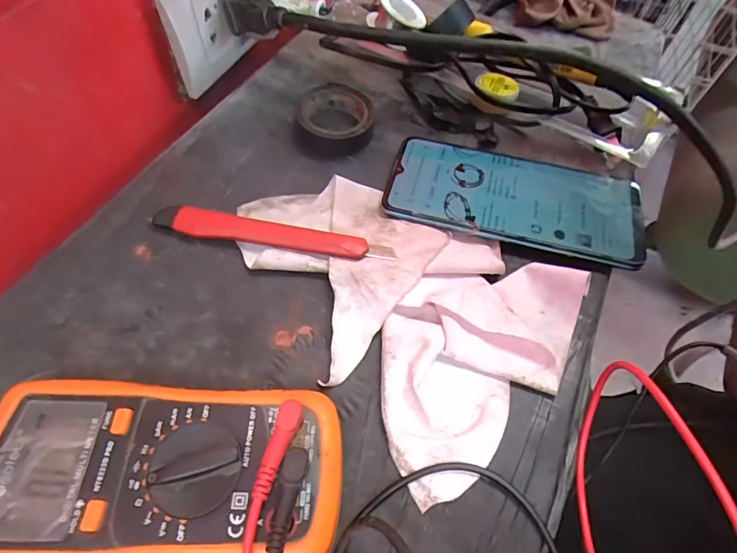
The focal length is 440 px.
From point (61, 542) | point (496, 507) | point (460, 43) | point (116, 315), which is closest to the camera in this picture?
point (61, 542)

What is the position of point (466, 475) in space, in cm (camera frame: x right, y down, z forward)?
(4.5, 9.2, 20.3)

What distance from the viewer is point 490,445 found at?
0.681 feet

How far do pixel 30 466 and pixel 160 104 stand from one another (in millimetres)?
244

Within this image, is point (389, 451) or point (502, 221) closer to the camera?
point (389, 451)

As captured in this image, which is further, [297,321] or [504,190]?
[504,190]

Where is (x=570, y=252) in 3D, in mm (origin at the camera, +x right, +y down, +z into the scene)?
(121, -15, 263)

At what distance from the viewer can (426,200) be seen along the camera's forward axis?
0.915ft

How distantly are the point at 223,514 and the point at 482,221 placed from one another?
0.206 metres

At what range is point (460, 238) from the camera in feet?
0.893

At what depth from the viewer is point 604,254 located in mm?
260

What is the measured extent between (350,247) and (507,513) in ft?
0.507

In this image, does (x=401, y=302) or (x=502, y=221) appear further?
(x=502, y=221)

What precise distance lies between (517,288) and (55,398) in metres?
0.234

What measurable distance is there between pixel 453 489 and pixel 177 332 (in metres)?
0.159

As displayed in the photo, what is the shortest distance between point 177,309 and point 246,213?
0.237 feet

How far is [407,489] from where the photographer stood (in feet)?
0.655

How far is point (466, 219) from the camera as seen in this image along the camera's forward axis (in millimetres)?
271

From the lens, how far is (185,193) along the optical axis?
0.276 m

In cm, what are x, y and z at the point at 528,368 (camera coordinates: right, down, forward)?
(8.3, 4.7, 22.7)

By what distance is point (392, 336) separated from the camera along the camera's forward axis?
0.229 metres

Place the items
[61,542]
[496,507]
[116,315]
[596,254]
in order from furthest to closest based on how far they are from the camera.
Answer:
1. [596,254]
2. [116,315]
3. [496,507]
4. [61,542]

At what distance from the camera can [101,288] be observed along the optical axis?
24.2cm
